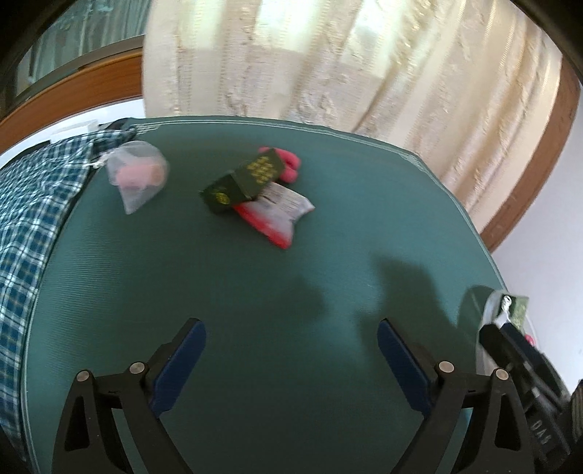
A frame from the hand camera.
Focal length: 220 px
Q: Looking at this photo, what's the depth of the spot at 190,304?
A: about 16.9cm
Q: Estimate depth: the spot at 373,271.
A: about 23.7cm
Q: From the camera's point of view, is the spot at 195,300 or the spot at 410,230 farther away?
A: the spot at 410,230
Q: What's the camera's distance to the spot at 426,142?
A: about 53.3cm
